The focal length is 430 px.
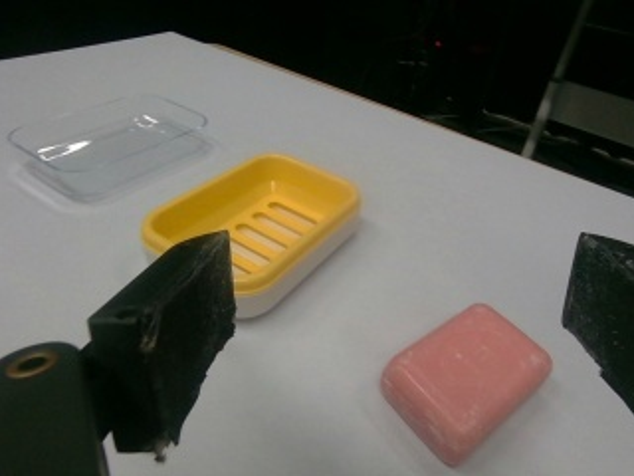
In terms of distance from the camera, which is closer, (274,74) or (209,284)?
(209,284)

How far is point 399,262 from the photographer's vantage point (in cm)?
30.3

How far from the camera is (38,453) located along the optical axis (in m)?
0.05

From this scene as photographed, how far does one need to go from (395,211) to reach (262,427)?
20.5cm

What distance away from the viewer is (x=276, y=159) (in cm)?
33.4

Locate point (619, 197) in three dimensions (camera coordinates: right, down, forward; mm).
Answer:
(298, -40, 397)

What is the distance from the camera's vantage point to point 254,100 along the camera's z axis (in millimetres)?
512

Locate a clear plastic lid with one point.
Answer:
(107,135)

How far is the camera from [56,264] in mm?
284

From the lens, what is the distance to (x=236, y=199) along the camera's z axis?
0.32 m

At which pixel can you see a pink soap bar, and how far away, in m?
[466, 379], 0.197 m

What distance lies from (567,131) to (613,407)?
1.87 m

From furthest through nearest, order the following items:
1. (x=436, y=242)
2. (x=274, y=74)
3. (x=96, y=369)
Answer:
1. (x=274, y=74)
2. (x=436, y=242)
3. (x=96, y=369)

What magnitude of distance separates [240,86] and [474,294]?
397mm

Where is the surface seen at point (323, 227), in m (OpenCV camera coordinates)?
(0.005, -0.007, 0.270)

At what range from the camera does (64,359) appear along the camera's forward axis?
0.06m

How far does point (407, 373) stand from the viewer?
20.1cm

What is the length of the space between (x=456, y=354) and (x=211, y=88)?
0.45 meters

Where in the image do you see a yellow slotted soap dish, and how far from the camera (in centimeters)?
(256, 233), 30.3 centimeters

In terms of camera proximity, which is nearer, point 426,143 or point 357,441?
point 357,441
